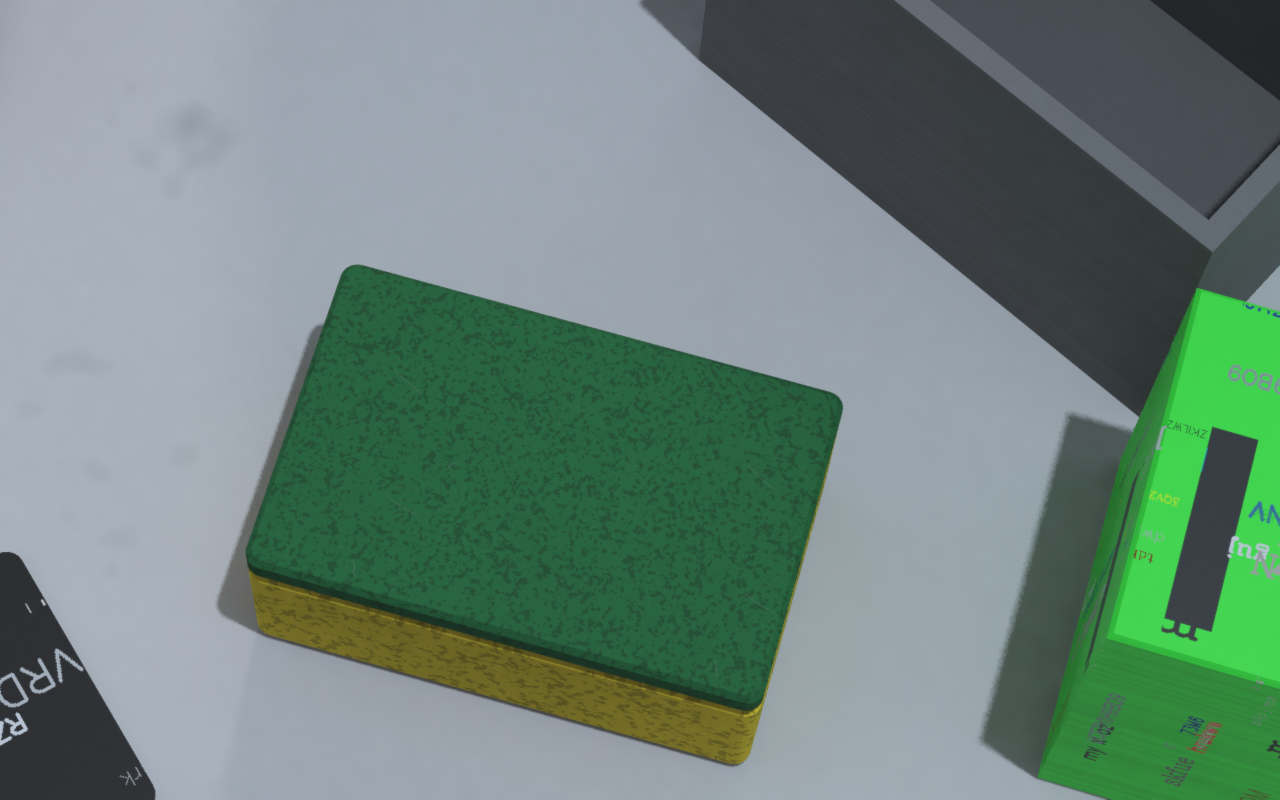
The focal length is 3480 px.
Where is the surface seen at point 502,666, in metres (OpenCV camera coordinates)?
(-0.023, 0.045, 0.584)

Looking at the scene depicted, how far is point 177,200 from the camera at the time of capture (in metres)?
0.64

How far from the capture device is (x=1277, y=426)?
1.798 ft

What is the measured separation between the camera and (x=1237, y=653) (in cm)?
53.3

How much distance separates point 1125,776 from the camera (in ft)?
1.93

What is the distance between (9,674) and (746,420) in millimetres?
135

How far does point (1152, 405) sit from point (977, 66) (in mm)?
64

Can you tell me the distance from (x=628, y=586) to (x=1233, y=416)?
4.03 inches

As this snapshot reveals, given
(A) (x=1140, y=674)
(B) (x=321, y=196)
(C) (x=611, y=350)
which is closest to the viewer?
(A) (x=1140, y=674)

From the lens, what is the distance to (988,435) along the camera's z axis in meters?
0.63

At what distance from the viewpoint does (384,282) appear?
593mm

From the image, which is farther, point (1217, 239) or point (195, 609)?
point (195, 609)

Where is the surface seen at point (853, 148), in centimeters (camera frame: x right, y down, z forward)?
(3.9, -4.6, 63.3)

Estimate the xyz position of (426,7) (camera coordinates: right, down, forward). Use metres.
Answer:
(-0.040, -0.074, 0.656)

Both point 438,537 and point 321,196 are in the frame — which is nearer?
point 438,537

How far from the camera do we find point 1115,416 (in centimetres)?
62.8

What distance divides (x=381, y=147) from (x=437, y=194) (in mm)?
14

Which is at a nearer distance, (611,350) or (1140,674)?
(1140,674)

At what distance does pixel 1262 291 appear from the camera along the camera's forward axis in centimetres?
64.0

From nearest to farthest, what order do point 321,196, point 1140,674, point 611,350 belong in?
point 1140,674 → point 611,350 → point 321,196

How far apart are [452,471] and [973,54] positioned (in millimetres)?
111

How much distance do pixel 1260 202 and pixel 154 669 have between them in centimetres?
20.4

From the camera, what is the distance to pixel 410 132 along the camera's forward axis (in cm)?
64.5
